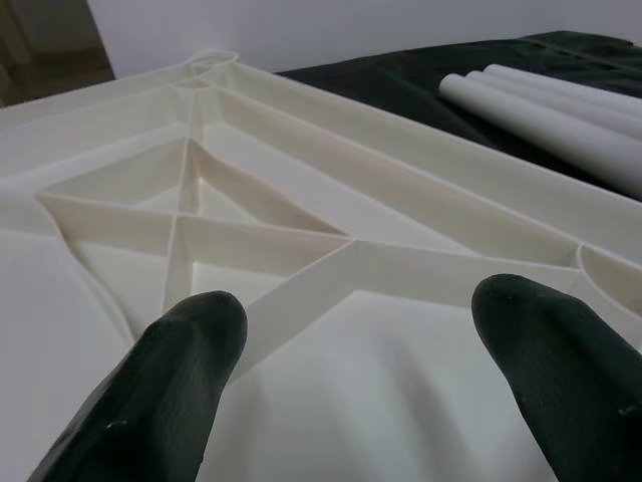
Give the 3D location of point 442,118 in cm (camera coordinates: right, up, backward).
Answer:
(9.5, 10.0, -33.3)

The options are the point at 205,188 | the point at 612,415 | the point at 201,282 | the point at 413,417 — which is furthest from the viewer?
the point at 205,188

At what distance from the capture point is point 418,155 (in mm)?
267

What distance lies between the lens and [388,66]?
447mm

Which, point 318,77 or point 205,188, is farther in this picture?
point 318,77

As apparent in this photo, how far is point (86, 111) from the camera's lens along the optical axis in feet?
0.994

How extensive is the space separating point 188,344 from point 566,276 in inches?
6.07

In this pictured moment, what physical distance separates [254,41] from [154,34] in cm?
10.0

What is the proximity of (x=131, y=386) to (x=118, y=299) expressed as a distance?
5.43 inches

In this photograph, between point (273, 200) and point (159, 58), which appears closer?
point (273, 200)

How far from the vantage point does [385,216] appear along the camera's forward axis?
24.0 centimetres

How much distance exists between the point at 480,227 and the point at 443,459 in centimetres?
11.8

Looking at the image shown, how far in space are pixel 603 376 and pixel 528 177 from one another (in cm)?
18.0

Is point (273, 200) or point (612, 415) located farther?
point (273, 200)

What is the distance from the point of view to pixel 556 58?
462 mm

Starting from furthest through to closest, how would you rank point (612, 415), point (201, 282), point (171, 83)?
point (171, 83)
point (201, 282)
point (612, 415)

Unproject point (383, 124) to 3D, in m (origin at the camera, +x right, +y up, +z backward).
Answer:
(0.039, 0.081, -0.281)

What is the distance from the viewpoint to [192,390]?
0.234 ft

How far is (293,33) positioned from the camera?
44.6cm

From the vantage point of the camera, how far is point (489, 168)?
235 millimetres

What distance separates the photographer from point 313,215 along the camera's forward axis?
0.203 meters

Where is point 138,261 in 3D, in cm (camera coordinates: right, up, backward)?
(-9.6, -1.0, -20.7)
